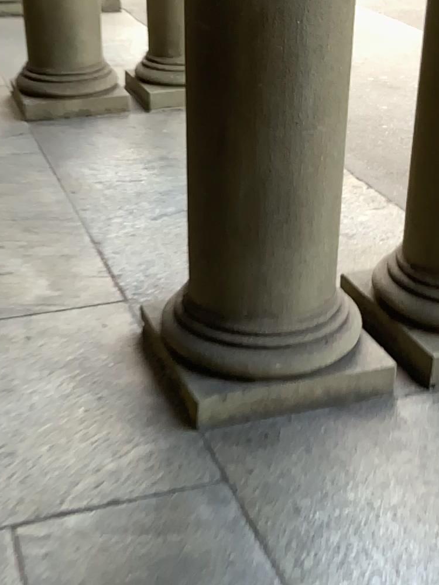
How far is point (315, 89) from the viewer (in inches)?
86.8

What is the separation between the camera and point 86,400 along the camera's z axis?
257cm

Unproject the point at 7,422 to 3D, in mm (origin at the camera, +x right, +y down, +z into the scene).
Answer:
(-559, 344, 2470)

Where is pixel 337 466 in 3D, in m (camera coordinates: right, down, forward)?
(0.29, 0.43, 2.33)

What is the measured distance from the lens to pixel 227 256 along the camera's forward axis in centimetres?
241

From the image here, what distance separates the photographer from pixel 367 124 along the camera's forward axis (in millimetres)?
4658

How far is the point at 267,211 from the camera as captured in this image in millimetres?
2302

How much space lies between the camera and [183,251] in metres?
3.34

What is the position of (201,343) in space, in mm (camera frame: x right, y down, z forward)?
(-49, 134, 2470)

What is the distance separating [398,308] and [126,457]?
3.05ft

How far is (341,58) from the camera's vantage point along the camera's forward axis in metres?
2.22

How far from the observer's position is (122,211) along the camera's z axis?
3791 millimetres

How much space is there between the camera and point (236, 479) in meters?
2.27
